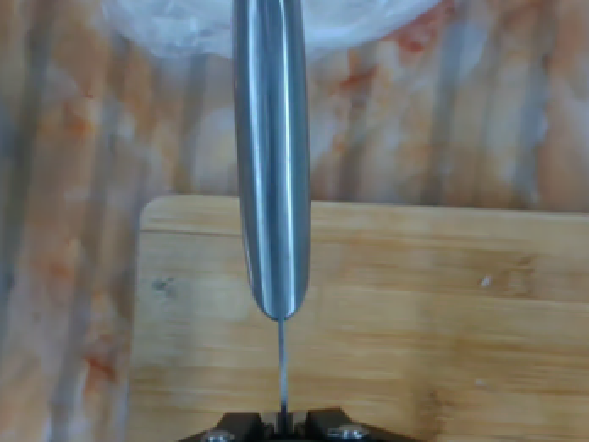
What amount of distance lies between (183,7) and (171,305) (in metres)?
0.133

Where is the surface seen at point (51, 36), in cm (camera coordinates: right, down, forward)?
(-12.1, -9.2, 38.1)

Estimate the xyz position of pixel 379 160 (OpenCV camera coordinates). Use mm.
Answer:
(41, -29, 365)

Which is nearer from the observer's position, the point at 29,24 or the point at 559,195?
the point at 559,195

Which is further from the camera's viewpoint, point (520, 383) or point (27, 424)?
point (27, 424)

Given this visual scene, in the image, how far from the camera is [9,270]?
1.241 feet

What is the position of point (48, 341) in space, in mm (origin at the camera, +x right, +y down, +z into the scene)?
(-121, 59, 375)

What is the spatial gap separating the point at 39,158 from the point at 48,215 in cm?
2.9

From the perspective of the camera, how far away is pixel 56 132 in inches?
14.91

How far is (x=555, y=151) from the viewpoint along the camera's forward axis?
358 mm

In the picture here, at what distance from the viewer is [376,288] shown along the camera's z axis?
0.347m

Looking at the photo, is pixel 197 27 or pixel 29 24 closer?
pixel 197 27

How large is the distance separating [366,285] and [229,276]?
0.207ft

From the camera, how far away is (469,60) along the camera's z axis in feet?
1.191

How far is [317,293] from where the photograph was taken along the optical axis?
34.9cm

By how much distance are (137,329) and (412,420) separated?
13.2 cm

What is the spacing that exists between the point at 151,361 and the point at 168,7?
0.522 feet

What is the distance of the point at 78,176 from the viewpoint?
1.237 ft

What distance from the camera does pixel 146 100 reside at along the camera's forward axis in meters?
0.376

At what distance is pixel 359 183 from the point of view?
365 mm

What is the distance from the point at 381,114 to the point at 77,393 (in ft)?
0.657
